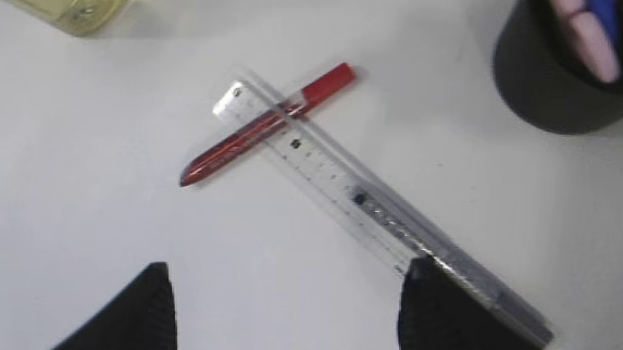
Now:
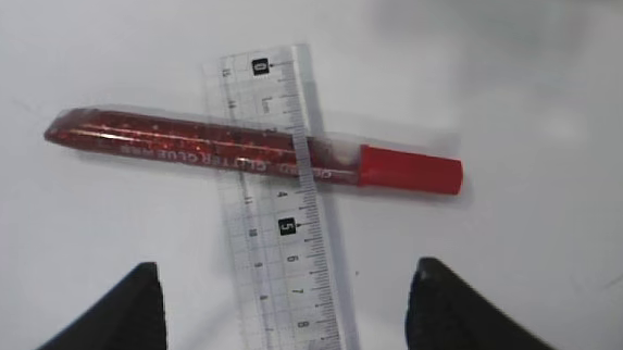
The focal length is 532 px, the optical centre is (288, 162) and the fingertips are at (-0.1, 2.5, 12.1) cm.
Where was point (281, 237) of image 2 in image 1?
[297, 149]
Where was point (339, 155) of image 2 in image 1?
[295, 99]
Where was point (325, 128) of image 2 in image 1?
[283, 95]
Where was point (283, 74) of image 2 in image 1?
[248, 86]
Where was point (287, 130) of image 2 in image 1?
[267, 108]
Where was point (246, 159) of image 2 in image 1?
[260, 132]
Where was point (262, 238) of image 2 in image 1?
[290, 156]
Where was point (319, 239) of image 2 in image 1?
[312, 137]
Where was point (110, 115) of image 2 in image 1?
[198, 158]
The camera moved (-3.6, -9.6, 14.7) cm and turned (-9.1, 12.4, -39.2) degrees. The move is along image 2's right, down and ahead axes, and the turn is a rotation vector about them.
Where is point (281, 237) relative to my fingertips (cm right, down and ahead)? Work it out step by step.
Match in image 1: (297, 149)
Lens distortion: small
With the camera's turn undone = (297, 149) rotated by (9.1, -12.4, 39.2) degrees = (224, 39)
Parallax in y = 39 − 237 = -198 px
Pixels from centre = 39 − 162 = -123 px
Depth = (focal length × move down − pixels from centre × move ahead) / parallax = (532 × (-9.6) − (-123) × 14.7) / (-198) = (-5107.2 − (-1808.1)) / (-198) = -3299.1 / (-198) = 16.7 cm
Right of the camera = (x − centre x) × depth / focal length = (281 − 288) × 16.7 / 532 = -0.2 cm
Down from the camera = (y − centre y) × depth / focal length = (237 − 162) × 16.7 / 532 = 2.4 cm
Offset = (right, down, depth) − fingertips = (-0.2, 2.4, 16.7) − (-0.1, 2.5, 12.1) = (-0.1, -0.1, 4.6) cm
Is that point where the fingertips would close? no
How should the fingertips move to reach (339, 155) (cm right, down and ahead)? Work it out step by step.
Match in image 1: (295, 99)
Lens distortion: small
With the camera's turn undone = (295, 99) rotated by (9.1, -12.4, 39.2) degrees = (255, -3)
Parallax in y = -3 − 155 = -158 px
Pixels from centre = -3 − 162 = -165 px
Depth = (focal length × move down − pixels from centre × move ahead) / parallax = (532 × (-9.6) − (-165) × 14.7) / (-158) = (-5107.2 − (-2425.5)) / (-158) = -2681.7 / (-158) = 17.0 cm
Right of the camera = (x − centre x) × depth / focal length = (339 − 288) × 17.0 / 532 = 1.6 cm
Down from the camera = (y − centre y) × depth / focal length = (155 − 162) × 17.0 / 532 = -0.2 cm
Offset = (right, down, depth) − fingertips = (1.6, -0.2, 17.0) − (-0.1, 2.5, 12.1) = (1.7, -2.7, 4.9) cm
Is that point where the fingertips would close? no
